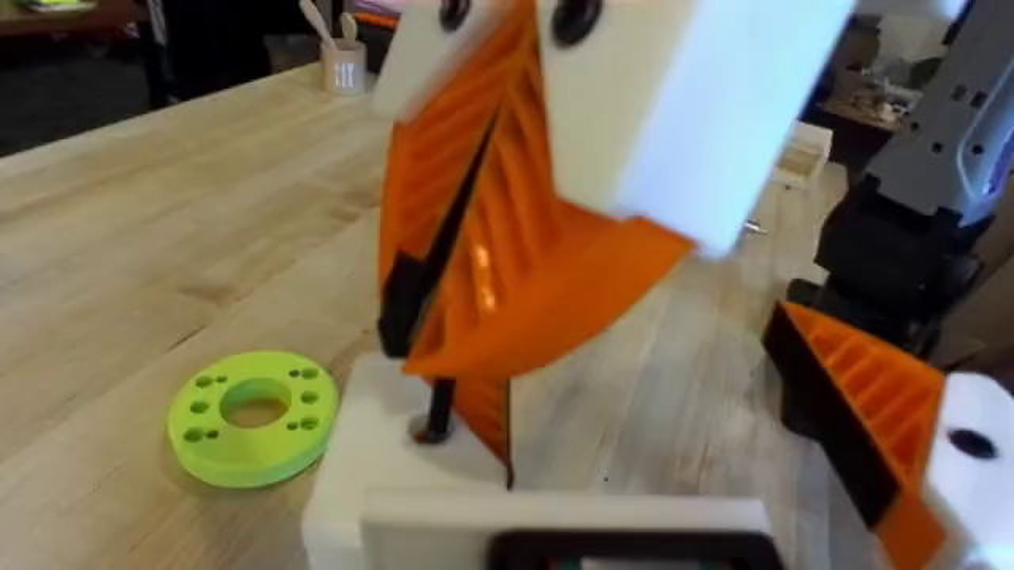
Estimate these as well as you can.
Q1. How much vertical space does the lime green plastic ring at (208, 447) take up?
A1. 2.4 cm.

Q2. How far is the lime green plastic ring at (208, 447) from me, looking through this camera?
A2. 29.2 cm.

